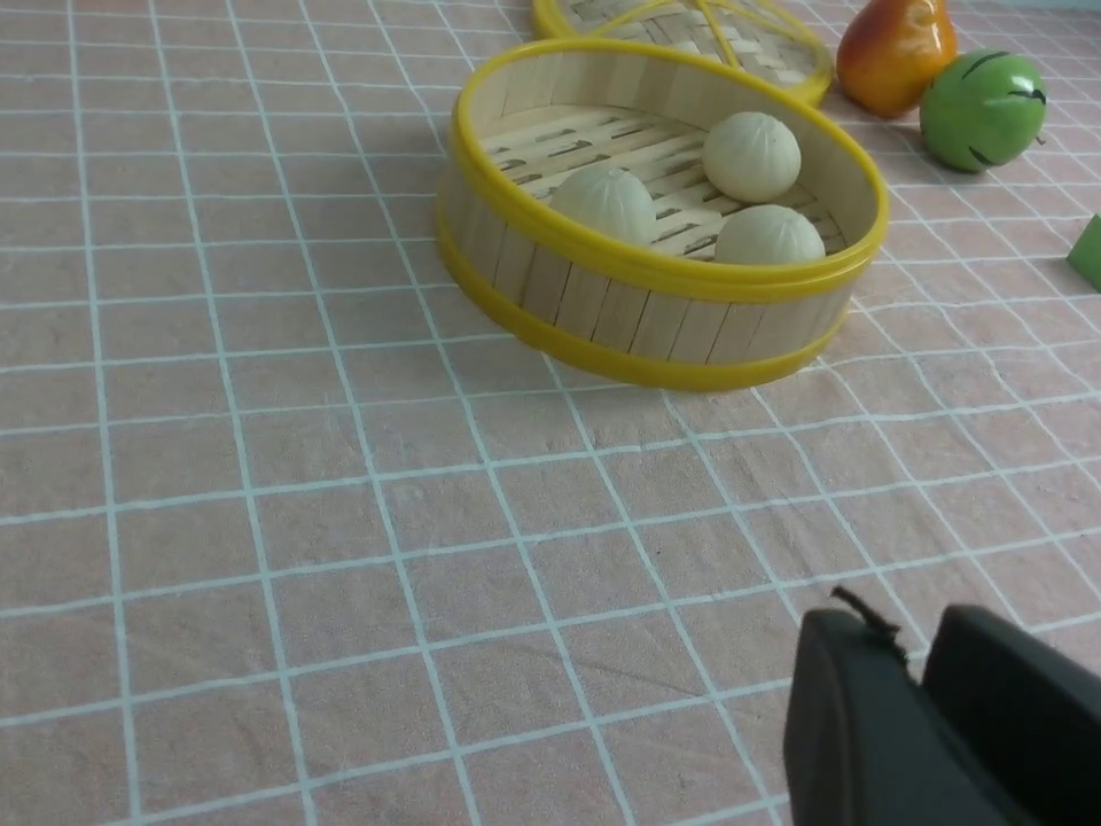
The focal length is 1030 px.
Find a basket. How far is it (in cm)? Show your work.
Position in the image: (629, 317)
Endpoints: (449, 151), (854, 282)
Apparent span = √((854 - 449)² + (282 - 151)²) = 426 px
Real span ≈ 20.1 cm
Depth = focal length × real span / apparent span = 1030 × 20.1 / 426 = 48.6 cm
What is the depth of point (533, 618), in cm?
39.1
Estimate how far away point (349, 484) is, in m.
0.422
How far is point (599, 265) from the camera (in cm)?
45.3
